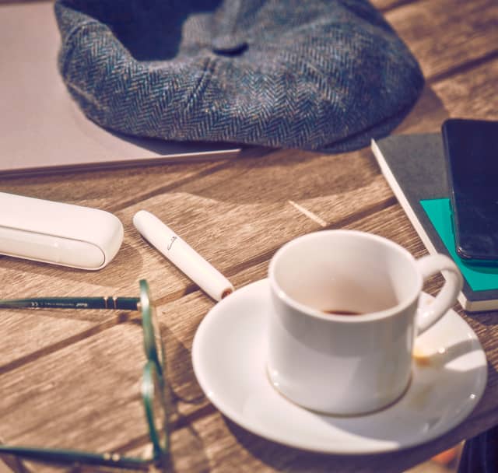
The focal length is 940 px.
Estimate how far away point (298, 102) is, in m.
0.670
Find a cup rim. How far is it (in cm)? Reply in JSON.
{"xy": [338, 317], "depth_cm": 44.1}
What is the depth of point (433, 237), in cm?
59.3
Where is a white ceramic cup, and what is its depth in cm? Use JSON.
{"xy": [349, 341], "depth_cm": 44.6}
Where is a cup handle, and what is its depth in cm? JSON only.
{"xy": [444, 292], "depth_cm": 48.2}
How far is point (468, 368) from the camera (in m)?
0.493
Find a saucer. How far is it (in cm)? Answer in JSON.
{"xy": [325, 433], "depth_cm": 46.3}
